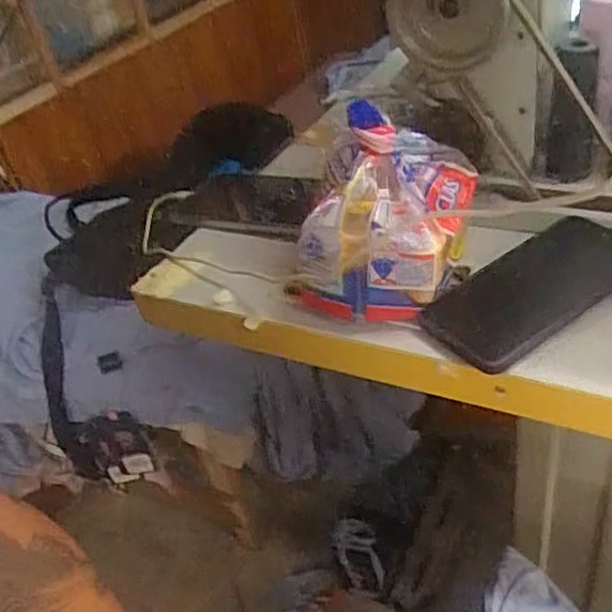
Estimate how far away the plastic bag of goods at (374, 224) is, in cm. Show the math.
Edge pixels: (418, 132), (345, 319)
Real size ≈ 14.2 cm
Size in the image = √((418 - 345)² + (319 - 132)²) = 201 px
Focal length ≈ 680 px
Depth = focal length · real size / size in the image = 680 · 14.2 / 201 = 48.0 cm
